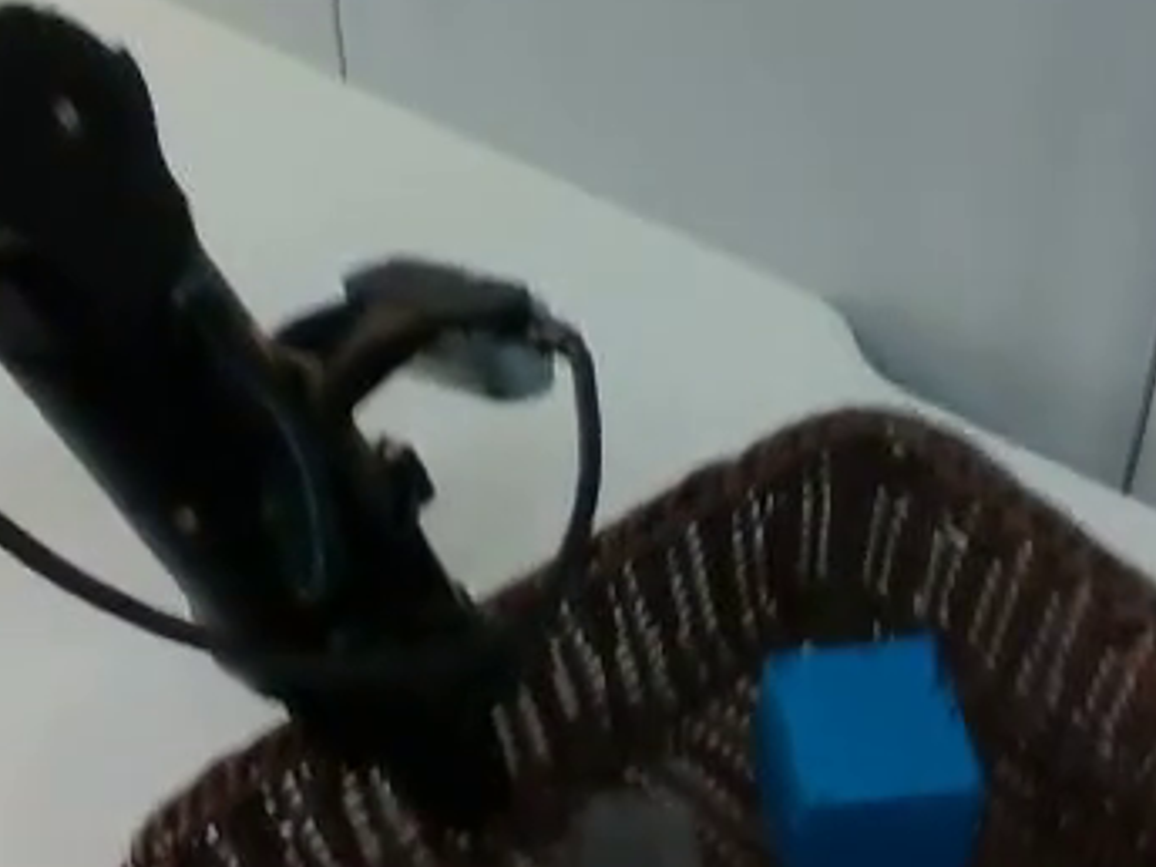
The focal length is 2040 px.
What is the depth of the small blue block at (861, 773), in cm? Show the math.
Real size ≈ 6.5 cm
Edge pixels: (760, 783), (977, 762)
Size in pixels = √((977 - 760)² + (783 - 762)²) = 218 px
Depth = focal length · real size / size in pixels = 2040 · 6.5 / 218 = 60.8 cm
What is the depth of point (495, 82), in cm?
88.1
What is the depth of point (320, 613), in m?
0.510
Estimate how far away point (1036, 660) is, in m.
0.634
